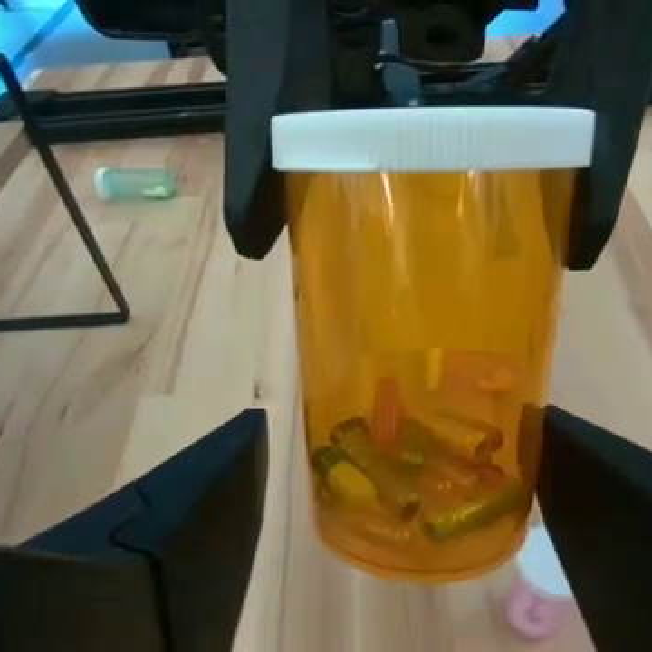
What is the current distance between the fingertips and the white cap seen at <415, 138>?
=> 5.7cm
